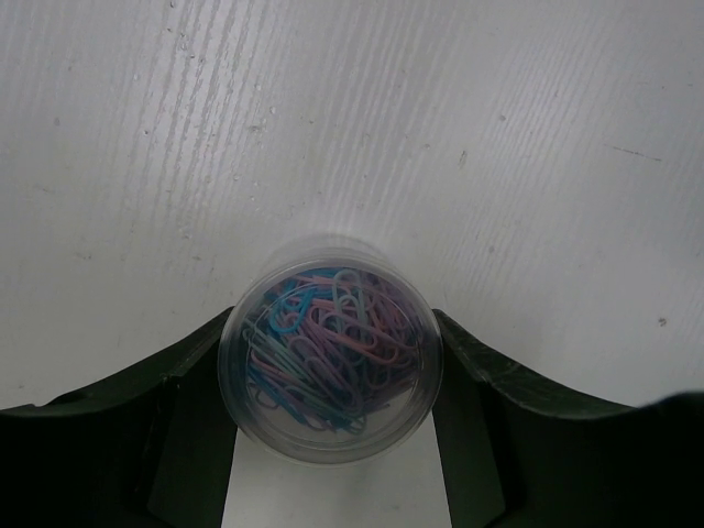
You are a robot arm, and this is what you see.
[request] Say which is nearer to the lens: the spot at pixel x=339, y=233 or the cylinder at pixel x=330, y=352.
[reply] The cylinder at pixel x=330, y=352
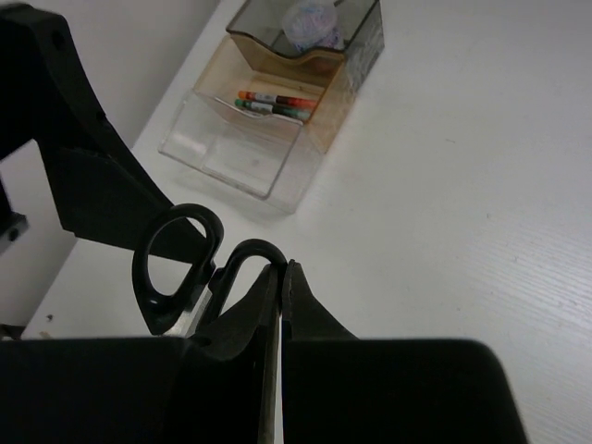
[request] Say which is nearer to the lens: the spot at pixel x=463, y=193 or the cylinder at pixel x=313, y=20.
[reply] The spot at pixel x=463, y=193
